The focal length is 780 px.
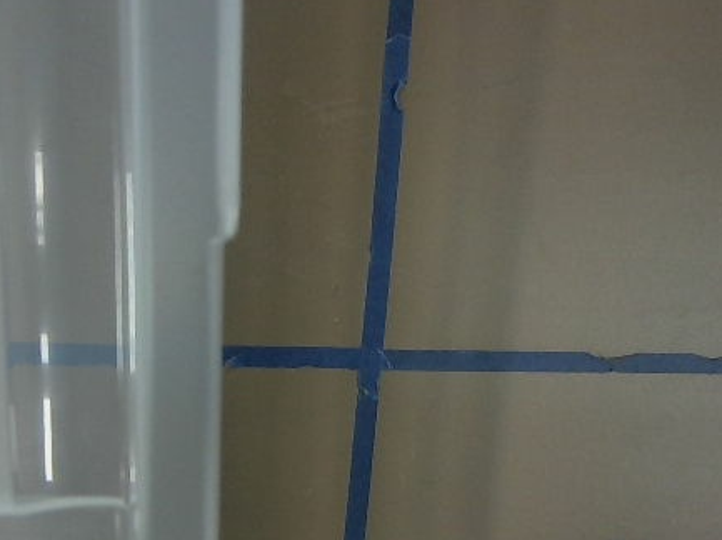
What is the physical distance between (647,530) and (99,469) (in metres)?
0.271

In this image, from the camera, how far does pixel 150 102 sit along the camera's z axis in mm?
300

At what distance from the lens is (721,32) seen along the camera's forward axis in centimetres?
34.0

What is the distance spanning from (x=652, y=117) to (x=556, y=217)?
0.192 ft

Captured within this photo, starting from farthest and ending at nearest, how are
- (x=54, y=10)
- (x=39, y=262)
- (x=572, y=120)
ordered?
(x=572, y=120)
(x=39, y=262)
(x=54, y=10)

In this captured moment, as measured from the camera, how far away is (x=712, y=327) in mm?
375

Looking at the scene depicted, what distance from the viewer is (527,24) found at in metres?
0.323

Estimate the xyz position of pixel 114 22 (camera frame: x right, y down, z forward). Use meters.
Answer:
(-0.093, -0.094, 0.291)

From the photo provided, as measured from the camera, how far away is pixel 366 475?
0.359 m

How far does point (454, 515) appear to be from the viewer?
0.373m

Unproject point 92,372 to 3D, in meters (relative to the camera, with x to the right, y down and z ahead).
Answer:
(-0.114, 0.043, 0.321)

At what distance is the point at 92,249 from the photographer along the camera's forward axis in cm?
30.9

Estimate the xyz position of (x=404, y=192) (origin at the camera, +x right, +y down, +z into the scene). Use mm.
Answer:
(18, -33, 330)

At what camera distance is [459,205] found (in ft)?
1.103

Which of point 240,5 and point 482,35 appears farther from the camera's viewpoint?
point 482,35

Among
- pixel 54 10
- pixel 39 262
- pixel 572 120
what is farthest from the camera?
pixel 572 120

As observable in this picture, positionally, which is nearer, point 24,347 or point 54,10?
point 54,10

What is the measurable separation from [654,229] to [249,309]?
0.184 meters

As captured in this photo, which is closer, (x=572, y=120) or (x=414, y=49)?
(x=414, y=49)

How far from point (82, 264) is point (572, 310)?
216 mm

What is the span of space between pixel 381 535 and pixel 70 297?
0.182 m

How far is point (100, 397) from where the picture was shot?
324 mm

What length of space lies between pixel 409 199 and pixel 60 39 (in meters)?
0.152
